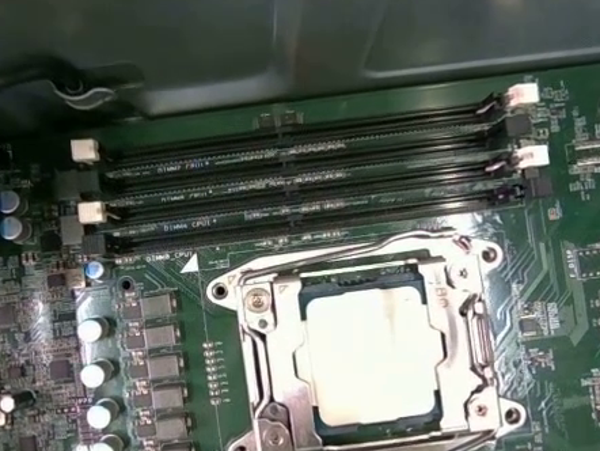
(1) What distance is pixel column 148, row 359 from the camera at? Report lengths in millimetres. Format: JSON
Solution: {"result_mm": 173}
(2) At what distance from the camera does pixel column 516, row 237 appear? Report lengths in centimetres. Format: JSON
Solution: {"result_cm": 19.3}
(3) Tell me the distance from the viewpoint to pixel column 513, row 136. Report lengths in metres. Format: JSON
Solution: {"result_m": 0.179}
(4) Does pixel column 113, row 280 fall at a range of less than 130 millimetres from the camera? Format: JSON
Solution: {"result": false}
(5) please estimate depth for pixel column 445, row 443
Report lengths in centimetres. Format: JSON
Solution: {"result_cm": 18.1}
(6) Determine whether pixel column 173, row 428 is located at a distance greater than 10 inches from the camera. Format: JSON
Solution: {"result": false}
